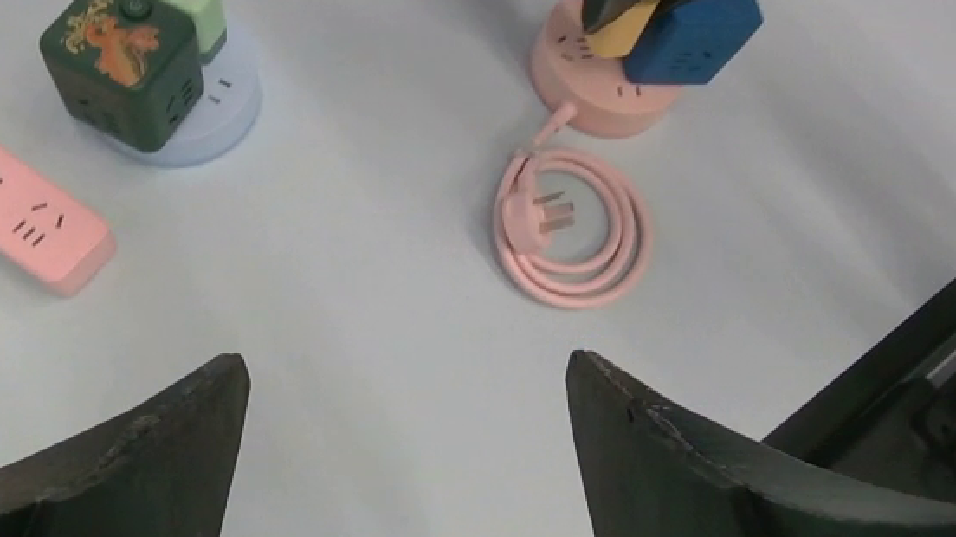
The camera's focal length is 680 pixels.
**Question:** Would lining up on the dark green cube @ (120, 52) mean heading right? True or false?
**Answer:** False.

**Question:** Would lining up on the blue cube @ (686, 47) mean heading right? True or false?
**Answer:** True.

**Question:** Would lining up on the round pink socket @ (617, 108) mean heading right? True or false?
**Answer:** True.

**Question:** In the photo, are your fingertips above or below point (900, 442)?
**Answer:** The fingertips appear above point (900, 442) in the photo.

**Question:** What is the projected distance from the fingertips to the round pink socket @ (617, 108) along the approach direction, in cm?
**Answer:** Approx. 28.2 cm.

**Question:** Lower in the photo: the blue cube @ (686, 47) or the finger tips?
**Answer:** The finger tips are lower in the photo.

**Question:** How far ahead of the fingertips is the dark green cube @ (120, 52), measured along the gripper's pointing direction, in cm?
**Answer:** About 20.7 cm, forward only.

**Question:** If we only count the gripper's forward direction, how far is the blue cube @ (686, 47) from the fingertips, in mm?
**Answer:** Roughly 286 mm ahead of the tips.

